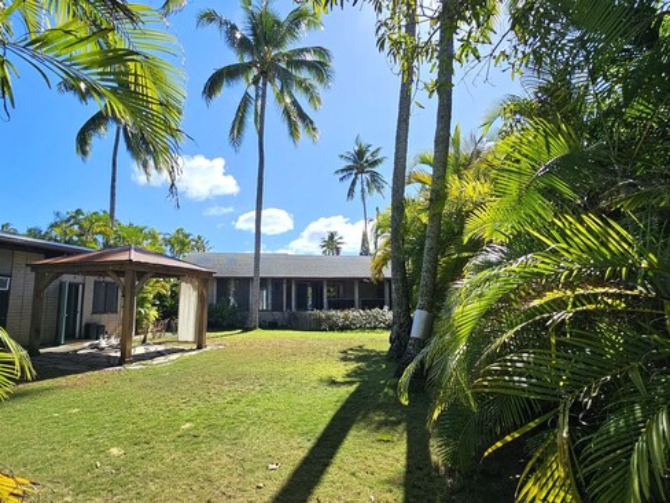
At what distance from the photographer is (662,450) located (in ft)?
5.85

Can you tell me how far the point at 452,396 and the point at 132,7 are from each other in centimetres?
321

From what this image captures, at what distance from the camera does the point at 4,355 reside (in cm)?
229

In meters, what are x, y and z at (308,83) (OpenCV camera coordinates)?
(-1.49, -8.93, 23.45)

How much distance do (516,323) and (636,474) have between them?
4.10ft

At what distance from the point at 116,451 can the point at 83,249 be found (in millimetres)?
12266

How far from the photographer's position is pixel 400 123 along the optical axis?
1160 cm

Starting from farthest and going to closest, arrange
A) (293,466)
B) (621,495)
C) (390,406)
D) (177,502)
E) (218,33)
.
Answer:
(218,33) > (390,406) > (293,466) > (177,502) > (621,495)

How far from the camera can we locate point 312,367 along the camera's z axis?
34.8 feet

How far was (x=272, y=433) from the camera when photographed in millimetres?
5607

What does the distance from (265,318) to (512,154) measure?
21.9 m

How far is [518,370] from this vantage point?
2.54 metres

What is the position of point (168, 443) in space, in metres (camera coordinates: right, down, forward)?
(-2.02, 2.31, 5.15)

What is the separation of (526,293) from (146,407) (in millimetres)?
6118

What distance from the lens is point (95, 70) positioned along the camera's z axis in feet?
6.94

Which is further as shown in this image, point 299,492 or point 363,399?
point 363,399

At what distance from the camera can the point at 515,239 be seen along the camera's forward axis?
3.81 meters

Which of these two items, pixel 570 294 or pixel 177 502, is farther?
pixel 177 502

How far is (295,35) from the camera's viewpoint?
22.6 metres

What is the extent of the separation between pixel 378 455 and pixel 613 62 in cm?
423

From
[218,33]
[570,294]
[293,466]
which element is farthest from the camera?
[218,33]

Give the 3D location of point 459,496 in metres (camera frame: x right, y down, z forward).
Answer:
(1.09, 2.18, 4.07)
